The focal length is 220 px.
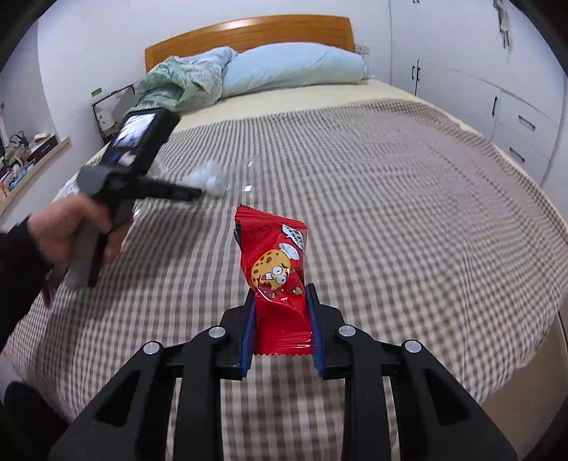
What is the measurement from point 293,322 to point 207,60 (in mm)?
1151

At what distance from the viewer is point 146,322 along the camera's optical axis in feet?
0.586

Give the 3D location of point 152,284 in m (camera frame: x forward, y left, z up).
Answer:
(0.212, 0.147, -0.054)

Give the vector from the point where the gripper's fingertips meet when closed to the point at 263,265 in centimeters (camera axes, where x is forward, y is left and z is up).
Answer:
(-1.6, 1.1, 2.1)

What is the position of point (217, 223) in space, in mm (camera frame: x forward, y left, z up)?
(273, 84, 16)

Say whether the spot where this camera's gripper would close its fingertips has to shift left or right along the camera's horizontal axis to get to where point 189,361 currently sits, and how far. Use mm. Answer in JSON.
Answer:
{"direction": "left", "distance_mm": 32}

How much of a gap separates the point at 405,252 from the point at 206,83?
1023 millimetres

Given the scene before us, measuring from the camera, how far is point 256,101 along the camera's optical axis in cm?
81.0

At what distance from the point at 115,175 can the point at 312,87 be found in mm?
1108

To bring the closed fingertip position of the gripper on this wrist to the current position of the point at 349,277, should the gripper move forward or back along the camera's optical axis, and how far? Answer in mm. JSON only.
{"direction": "forward", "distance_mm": 75}

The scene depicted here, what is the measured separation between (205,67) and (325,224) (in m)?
0.990

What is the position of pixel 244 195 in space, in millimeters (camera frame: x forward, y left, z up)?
(314, 57, 60)

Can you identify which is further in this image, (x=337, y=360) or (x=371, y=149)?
(x=371, y=149)

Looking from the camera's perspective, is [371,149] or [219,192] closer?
[219,192]

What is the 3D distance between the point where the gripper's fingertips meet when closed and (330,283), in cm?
8.5

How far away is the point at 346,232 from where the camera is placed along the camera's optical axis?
0.245 m

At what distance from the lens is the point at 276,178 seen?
0.339 metres

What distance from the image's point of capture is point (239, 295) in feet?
0.654

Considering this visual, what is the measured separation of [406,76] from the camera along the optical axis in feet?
4.095

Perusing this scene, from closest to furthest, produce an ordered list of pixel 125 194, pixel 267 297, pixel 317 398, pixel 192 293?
pixel 267 297 < pixel 317 398 < pixel 125 194 < pixel 192 293

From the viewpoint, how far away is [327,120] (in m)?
0.526

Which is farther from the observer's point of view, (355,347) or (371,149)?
(371,149)

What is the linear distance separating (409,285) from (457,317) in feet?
0.215

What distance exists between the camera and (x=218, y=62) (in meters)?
0.792

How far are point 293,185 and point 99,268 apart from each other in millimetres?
282

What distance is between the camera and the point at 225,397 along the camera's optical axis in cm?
13.4

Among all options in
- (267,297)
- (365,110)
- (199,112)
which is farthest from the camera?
(199,112)
